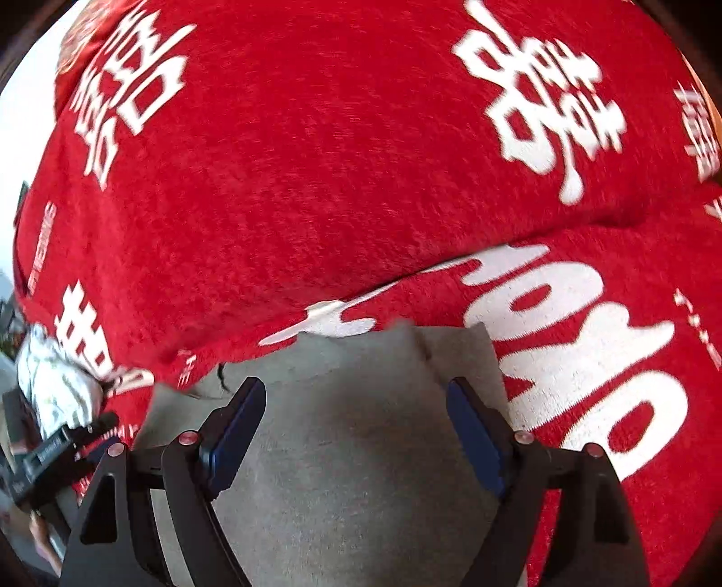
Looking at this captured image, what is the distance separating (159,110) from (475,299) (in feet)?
1.19

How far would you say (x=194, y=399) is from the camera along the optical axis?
284 mm

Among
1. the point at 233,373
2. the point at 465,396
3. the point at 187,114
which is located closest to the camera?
the point at 465,396

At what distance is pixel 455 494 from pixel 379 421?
0.07 m

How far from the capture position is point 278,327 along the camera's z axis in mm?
326

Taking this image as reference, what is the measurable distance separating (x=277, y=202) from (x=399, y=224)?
4.00 inches

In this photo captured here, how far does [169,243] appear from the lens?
238 millimetres

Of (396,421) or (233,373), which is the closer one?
(396,421)

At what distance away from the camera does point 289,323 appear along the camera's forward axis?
1.061ft

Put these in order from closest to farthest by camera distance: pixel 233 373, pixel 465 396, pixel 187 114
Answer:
pixel 465 396 → pixel 187 114 → pixel 233 373

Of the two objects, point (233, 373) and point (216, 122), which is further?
point (233, 373)

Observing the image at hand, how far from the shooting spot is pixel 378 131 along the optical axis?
0.578ft

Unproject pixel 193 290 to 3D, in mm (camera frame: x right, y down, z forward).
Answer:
(-173, -20, 263)

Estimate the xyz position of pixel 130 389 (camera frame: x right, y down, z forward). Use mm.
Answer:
(-507, 185, 456)

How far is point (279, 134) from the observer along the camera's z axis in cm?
18.3

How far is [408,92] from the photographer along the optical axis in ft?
0.53

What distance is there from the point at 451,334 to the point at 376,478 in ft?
0.38

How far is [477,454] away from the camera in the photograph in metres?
0.08

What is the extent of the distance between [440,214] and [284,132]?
142 millimetres

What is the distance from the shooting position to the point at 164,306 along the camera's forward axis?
0.918 ft

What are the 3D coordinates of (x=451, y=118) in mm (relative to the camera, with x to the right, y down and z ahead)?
(73, -143, 165)

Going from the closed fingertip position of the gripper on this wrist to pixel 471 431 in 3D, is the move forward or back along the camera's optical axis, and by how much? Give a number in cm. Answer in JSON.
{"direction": "back", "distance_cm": 4.3}

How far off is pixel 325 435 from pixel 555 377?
0.17m

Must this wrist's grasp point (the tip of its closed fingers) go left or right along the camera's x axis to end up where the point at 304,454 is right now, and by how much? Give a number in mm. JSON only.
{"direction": "left", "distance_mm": 37}

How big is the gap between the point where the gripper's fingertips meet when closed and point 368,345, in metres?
0.10

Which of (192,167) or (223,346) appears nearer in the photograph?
(192,167)

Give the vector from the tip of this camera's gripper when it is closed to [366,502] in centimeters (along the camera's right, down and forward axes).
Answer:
(0.6, 8.1, 0.9)
